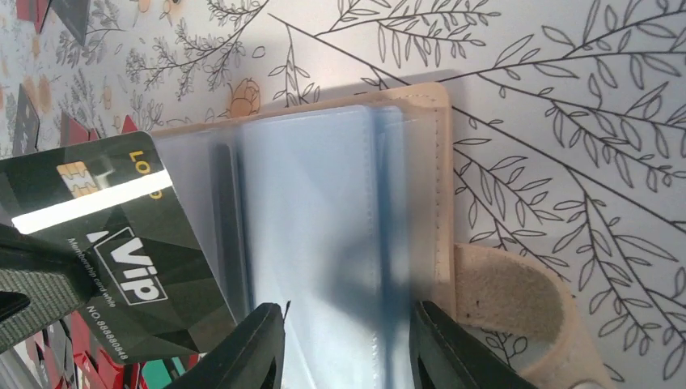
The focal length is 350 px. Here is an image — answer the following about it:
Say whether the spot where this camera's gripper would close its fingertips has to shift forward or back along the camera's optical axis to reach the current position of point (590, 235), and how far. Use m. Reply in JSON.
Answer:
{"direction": "back", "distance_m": 0.021}

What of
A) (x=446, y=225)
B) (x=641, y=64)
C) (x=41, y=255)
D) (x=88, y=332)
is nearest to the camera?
(x=641, y=64)

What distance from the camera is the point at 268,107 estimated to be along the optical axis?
0.13m

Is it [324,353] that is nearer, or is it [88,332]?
[324,353]

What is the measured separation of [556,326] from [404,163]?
5.3cm

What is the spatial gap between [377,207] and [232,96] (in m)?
0.08

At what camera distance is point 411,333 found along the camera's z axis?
0.311 ft

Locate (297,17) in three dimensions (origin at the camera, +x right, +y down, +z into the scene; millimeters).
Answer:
(-16, -60, 114)

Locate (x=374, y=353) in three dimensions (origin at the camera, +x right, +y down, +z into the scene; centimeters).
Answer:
(0.9, 4.6, 10.2)

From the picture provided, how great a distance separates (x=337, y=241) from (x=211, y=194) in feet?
0.20

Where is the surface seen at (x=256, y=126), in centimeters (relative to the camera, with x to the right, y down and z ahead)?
(-3.0, -2.4, 11.9)

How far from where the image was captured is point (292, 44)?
0.12 meters

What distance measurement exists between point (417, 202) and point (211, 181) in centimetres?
8.5

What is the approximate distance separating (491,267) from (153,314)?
114mm

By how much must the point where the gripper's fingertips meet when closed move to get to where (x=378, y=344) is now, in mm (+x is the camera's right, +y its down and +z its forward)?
(8, 9, 5)

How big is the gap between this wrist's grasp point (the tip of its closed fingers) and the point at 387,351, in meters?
0.02

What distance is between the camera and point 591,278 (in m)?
0.07

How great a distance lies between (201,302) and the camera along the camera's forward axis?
0.12m

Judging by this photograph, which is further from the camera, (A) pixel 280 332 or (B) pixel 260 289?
(B) pixel 260 289

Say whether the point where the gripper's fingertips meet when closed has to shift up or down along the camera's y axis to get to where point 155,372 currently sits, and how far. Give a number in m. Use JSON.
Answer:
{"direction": "down", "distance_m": 0.071}

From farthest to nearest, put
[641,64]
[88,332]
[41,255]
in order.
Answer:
[88,332] > [41,255] > [641,64]

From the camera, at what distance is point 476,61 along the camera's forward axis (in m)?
0.08

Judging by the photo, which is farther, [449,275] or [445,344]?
[449,275]

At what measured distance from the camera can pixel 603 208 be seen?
0.236 ft

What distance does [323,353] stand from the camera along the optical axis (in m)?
0.11

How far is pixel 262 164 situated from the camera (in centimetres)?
12.0

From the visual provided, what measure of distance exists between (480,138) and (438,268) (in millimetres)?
35
